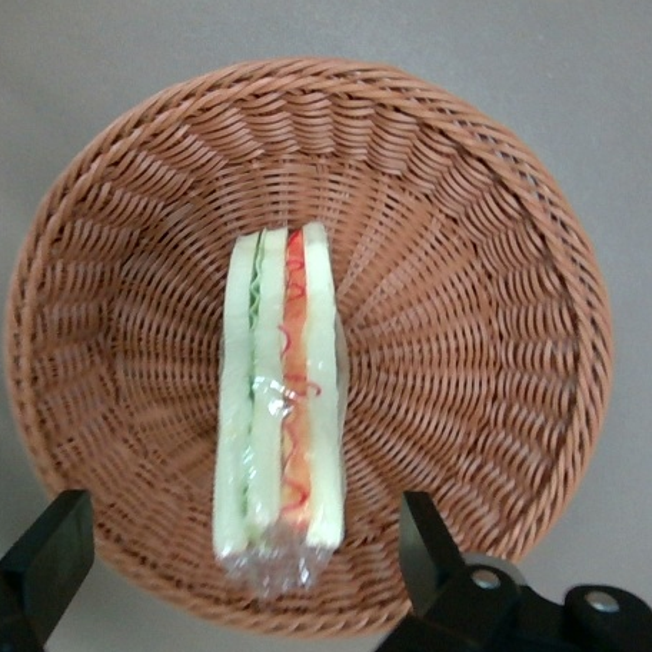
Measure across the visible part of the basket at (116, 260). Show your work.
Actual size ≈ 29.0 cm
Opposite edges: (44, 483), (566, 205)
Apparent size = √((566 − 44)² + (483 − 205)²) = 591 px
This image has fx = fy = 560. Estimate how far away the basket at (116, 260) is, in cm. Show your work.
Depth = focal length × actual size / apparent size = 560 × 29.0 / 591 = 27.5 cm
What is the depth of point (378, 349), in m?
0.30
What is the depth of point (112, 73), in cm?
29.4
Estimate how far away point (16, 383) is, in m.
0.28
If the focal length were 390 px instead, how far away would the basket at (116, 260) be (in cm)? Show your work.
Depth = focal length × actual size / apparent size = 390 × 29.0 / 591 = 19.1 cm
